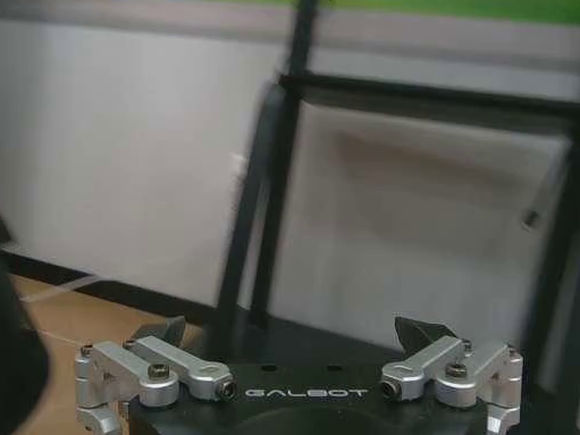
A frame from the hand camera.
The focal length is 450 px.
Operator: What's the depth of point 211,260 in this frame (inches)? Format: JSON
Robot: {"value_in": 42.9}
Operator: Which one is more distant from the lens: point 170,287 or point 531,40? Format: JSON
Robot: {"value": "point 170,287"}
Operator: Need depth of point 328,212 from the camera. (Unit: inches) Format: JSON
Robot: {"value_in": 39.6}
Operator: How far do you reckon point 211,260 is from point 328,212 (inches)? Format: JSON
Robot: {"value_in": 12.4}
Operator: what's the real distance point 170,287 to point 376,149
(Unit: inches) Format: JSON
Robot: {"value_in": 24.2}
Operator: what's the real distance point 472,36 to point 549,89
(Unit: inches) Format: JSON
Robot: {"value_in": 7.0}
